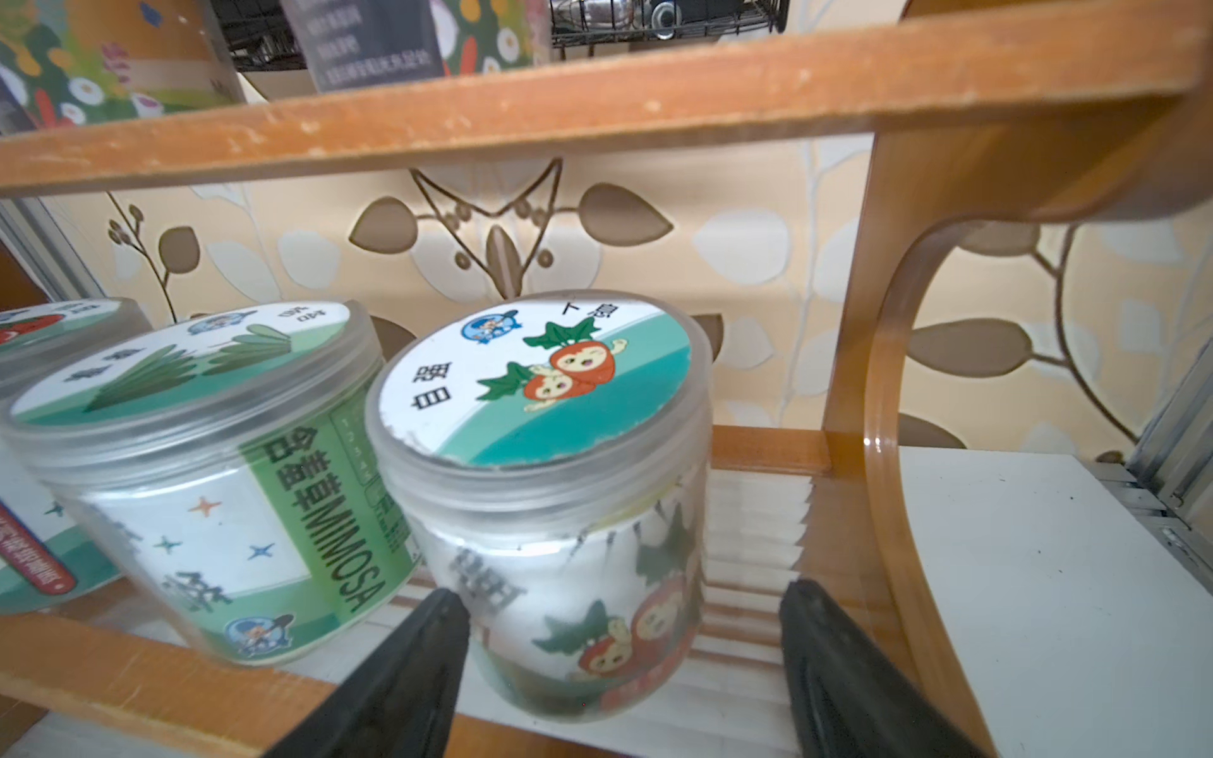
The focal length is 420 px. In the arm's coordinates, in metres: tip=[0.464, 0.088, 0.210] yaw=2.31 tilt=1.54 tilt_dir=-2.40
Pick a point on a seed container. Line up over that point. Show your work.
Seed container: pixel (544, 407)
Where the gripper would land: (618, 612)
Offset right in the image: about -0.013 m
Offset up in the image: about 0.017 m
Image right, in the arm's axes = (cos(yaw), sin(yaw)) = (cos(2.31), sin(2.31)) = (-0.674, 0.739)
Image up, in the arm's axes = (-sin(yaw), cos(yaw)) = (-0.739, -0.674)
Move = offset right * image right + offset up * image up = -0.013 * (-0.674, 0.739) + 0.017 * (-0.739, -0.674) = (-0.004, -0.021) m
New position = tip + move = (0.464, 0.088) + (-0.004, -0.021) = (0.460, 0.067) m
Distance to move = sqrt((-0.004)^2 + (-0.021)^2) = 0.021 m
Lined up before moving (within 0.02 m)? 0.021 >= 0.02, so no
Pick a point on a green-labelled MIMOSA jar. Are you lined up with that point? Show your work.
Green-labelled MIMOSA jar: pixel (218, 460)
Where the gripper would land: (618, 612)
Offset right in the image: about -0.097 m
Offset up in the image: about 0.021 m
Image right, in the arm's axes = (cos(yaw), sin(yaw)) = (cos(2.31), sin(2.31)) = (-0.674, 0.739)
Image up, in the arm's axes = (-sin(yaw), cos(yaw)) = (-0.739, -0.674)
Move = offset right * image right + offset up * image up = -0.097 * (-0.674, 0.739) + 0.021 * (-0.739, -0.674) = (0.050, -0.086) m
New position = tip + move = (0.464, 0.088) + (0.050, -0.086) = (0.514, 0.002) m
Distance to move = sqrt(0.050^2 + (-0.086)^2) = 0.099 m
Lined up (within 0.02 m)? 0.099 >= 0.02, so no
